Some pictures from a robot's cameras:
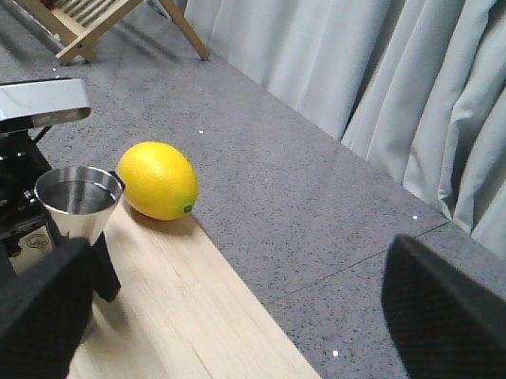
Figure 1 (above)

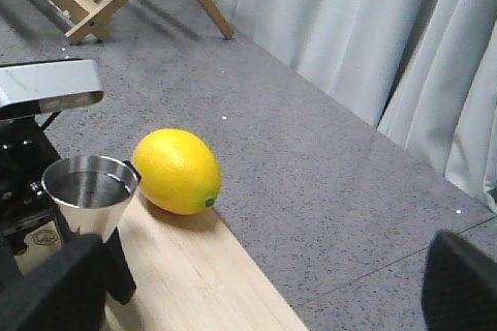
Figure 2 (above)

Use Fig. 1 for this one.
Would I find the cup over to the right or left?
left
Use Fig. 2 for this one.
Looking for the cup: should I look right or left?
left
